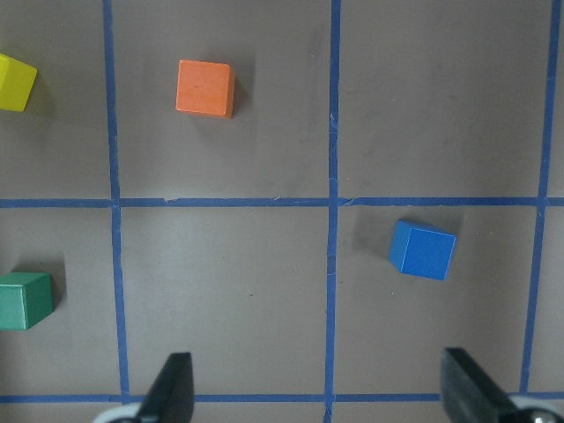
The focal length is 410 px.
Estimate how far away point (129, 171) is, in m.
0.457
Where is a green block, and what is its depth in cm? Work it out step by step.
Pixel: (26, 295)
Edges: (26, 273), (26, 329)
Apparent span = 329 - 273 = 56 px
Physical span ≈ 6.2 cm
Depth = focal length · physical span / apparent span = 410 · 6.2 / 56 = 45.4 cm
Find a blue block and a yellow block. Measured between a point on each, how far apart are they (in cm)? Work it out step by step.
Blue block: pixel (421, 250), depth ≈ 42.2 cm
Yellow block: pixel (16, 74), depth ≈ 41.1 cm
Gap in the image plane ≈ 44.9 cm
Depth gap = 42.2 - 41.1 = 1.1 cm
Straight-line distance = √(gap in the image plane² + depth gap²) = √(44.9² + 1.1²) = 44.9 cm
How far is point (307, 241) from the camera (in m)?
0.469
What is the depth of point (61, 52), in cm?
43.9
